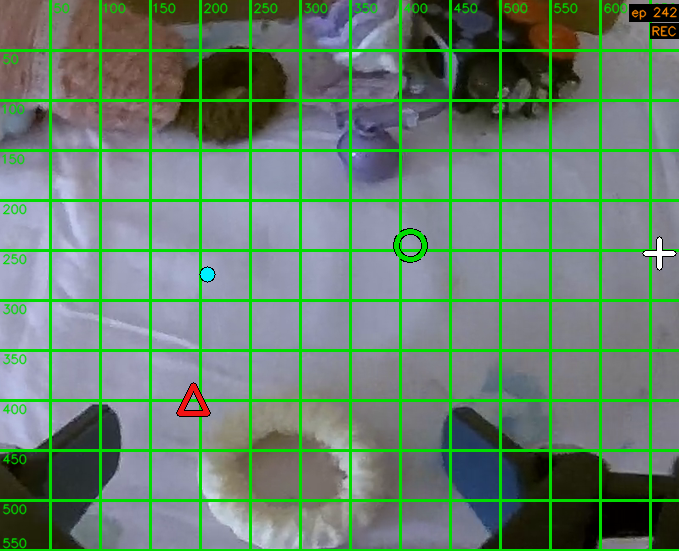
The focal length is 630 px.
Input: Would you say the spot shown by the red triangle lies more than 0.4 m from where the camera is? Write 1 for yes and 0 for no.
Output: 0
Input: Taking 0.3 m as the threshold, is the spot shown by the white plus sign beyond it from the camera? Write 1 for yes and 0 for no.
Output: 0
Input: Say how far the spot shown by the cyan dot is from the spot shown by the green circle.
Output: 0.064 m.
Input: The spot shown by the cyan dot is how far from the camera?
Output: 0.191 m.
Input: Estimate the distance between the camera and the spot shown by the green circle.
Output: 0.198 m.
